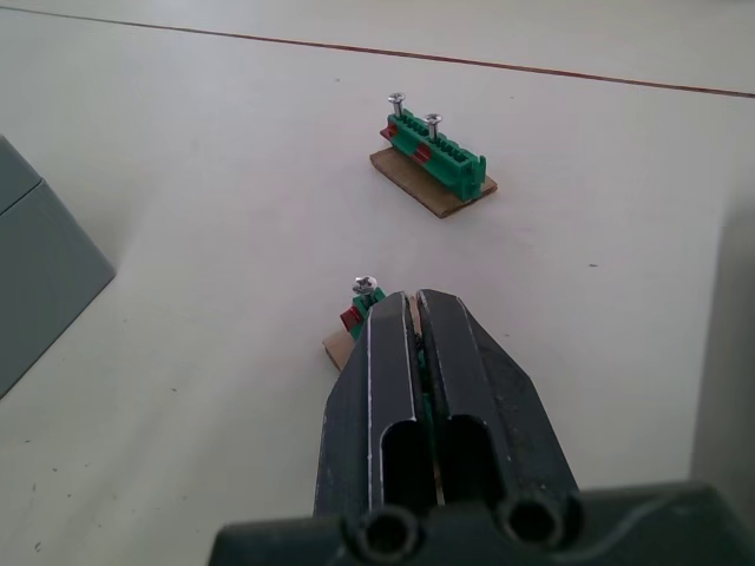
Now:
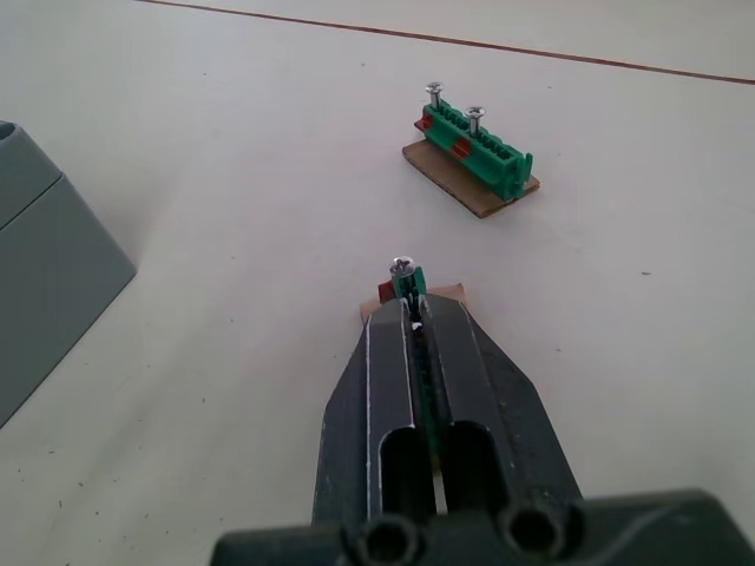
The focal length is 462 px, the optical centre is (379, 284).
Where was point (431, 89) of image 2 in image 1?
[393, 99]
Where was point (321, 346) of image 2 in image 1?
[287, 338]
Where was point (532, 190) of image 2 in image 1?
[490, 191]
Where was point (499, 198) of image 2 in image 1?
[458, 199]
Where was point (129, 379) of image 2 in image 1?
[105, 372]
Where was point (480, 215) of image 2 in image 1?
[440, 215]
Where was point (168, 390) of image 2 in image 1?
[141, 382]
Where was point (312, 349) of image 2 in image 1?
[278, 341]
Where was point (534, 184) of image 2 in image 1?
[492, 186]
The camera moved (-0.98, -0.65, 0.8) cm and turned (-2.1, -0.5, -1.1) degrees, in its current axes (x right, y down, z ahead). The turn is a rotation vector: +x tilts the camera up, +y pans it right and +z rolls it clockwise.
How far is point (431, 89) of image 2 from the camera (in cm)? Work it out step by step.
Same point in image 1: (393, 99)
Lens distortion: small
Corrected for the turn = (393, 99) rotated by (2.1, 0.5, 1.1) degrees = (401, 79)
Disparity in x = 401 - 431 = -30 px
Pixels from centre = 401 - 379 = 22 px
Depth = (focal length × move right - pixels from centre × move ahead) / disparity = (462 × (-0.98) - 22 × 0.8) / (-30) = (-452.76 - 17.6) / (-30) = -470.36 / (-30) = 15.7 cm
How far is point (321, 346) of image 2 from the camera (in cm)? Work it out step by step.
Same point in image 1: (287, 338)
Lens distortion: small
Corrected for the turn = (287, 338) rotated by (2.1, 0.5, 1.1) degrees = (291, 319)
Disparity in x = 291 - 321 = -30 px
Pixels from centre = 291 - 379 = -88 px
Depth = (focal length × move right - pixels from centre × move ahead) / disparity = (462 × (-0.98) - (-88) × 0.8) / (-30) = (-452.76 - (-70.4)) / (-30) = -382.36 / (-30) = 12.7 cm
